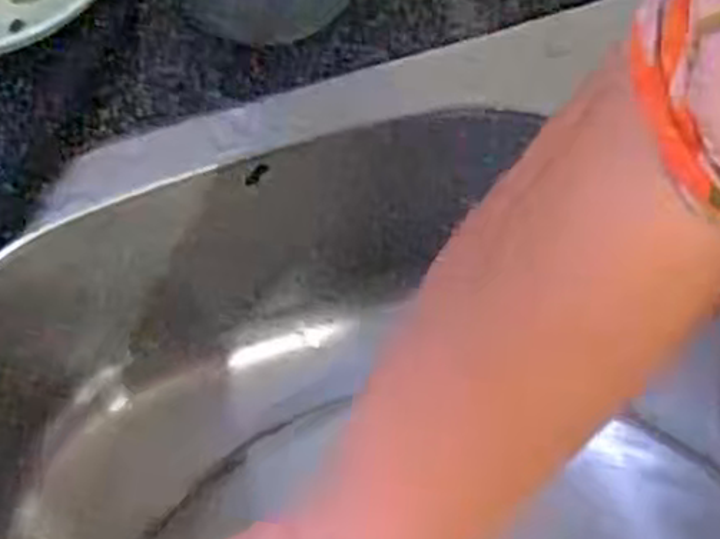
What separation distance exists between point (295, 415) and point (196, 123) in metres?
0.174

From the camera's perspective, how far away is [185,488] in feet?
1.770

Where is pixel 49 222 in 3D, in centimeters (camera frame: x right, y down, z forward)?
(-12.6, -1.9, 43.1)

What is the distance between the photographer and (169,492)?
0.537 metres

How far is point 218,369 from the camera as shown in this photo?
1.799 ft

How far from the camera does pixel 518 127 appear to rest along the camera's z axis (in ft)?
1.493

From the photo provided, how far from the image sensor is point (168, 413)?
1.779ft

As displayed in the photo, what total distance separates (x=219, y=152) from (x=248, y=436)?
17.1cm

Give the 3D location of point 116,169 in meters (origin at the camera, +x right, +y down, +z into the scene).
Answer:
(-0.100, -0.041, 0.438)

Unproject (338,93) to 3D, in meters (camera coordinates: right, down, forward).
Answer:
(-0.009, -0.074, 0.454)

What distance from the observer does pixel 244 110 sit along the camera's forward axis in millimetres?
449

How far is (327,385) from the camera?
554 mm

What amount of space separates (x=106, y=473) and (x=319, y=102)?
0.219 m

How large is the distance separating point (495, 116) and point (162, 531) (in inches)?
10.27

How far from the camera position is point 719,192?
0.769 ft

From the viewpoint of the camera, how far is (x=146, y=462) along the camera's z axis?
537 millimetres

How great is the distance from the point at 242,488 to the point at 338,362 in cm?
8.0

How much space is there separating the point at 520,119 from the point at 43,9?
0.678 feet
